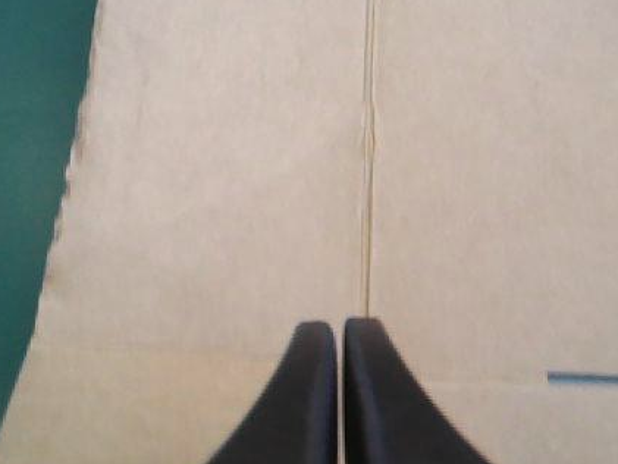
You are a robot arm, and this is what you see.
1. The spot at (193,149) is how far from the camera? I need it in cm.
26.1 cm from the camera.
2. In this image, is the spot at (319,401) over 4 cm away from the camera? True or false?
True.
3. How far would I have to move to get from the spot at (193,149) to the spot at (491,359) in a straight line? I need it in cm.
It comes to 12.5 cm.
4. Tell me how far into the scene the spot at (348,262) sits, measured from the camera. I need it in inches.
It's 9.5 in away.
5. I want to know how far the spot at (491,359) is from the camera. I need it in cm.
That's 22.6 cm.
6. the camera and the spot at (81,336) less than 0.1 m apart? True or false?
False.
